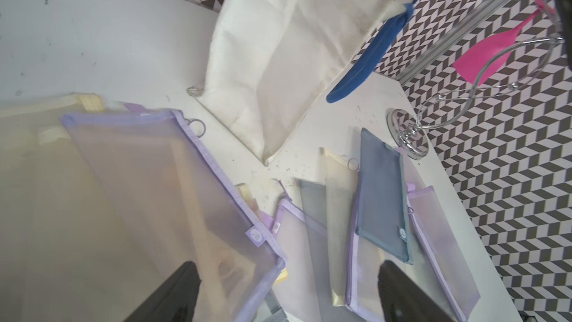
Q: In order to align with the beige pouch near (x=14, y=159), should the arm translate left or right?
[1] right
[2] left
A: [2] left
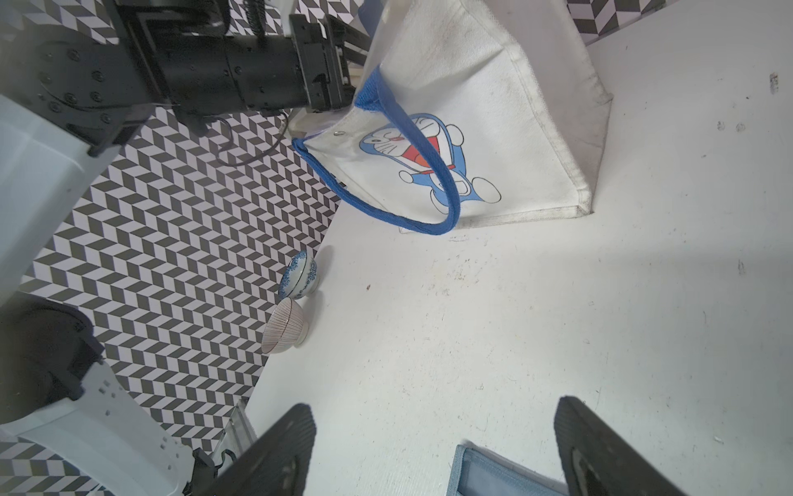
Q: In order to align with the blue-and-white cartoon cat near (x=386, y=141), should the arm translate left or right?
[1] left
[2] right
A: [1] left
